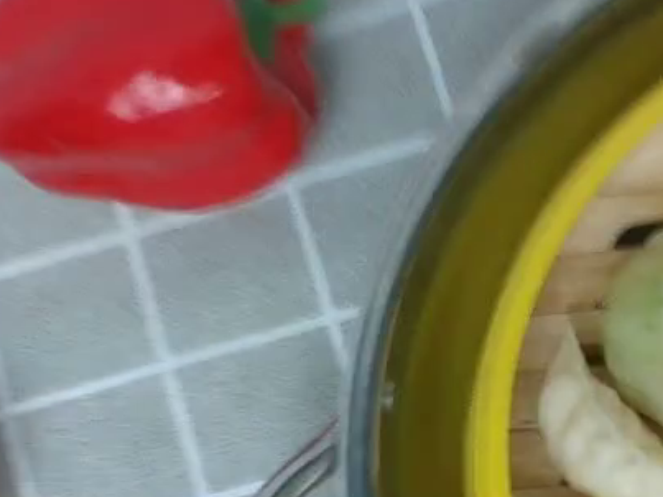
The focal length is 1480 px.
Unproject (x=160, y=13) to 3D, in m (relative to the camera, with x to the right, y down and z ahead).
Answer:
(-0.038, -0.053, 0.332)

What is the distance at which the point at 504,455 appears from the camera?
313 mm

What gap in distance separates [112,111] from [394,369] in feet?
0.285

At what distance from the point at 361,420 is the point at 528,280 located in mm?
46

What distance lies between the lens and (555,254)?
0.327 m

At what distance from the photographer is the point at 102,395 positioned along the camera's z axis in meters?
0.387

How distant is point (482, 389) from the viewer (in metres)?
0.315

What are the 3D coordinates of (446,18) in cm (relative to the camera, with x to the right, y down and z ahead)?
(3.0, -6.0, 40.1)

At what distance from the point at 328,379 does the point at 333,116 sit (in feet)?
0.230

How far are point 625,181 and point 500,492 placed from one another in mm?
84

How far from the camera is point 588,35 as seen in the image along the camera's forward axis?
1.099 feet

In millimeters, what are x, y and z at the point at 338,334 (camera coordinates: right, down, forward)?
(2, 22, 387)

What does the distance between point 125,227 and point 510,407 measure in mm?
119

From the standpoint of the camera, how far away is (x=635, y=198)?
0.352 meters

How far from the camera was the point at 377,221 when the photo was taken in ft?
1.290

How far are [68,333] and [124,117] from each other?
3.13 inches

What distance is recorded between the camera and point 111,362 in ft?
1.275

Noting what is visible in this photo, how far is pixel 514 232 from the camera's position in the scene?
0.328m
